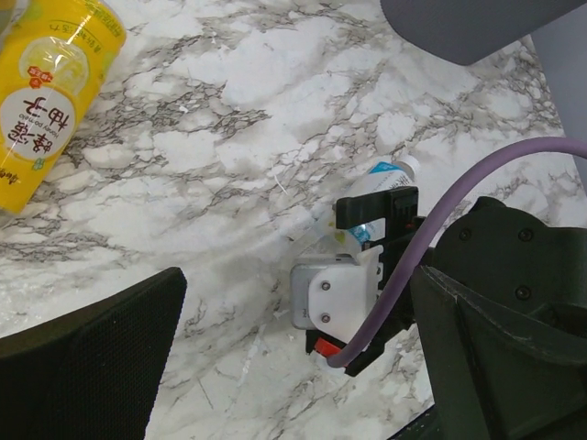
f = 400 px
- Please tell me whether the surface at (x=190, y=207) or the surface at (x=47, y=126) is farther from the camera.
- The surface at (x=190, y=207)
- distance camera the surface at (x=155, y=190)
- 372 millimeters
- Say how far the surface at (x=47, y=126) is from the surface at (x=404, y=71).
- 429 millimeters
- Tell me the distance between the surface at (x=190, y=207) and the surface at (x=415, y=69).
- 371 millimeters
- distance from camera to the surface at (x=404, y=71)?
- 535 millimeters
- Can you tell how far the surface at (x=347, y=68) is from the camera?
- 493 millimeters
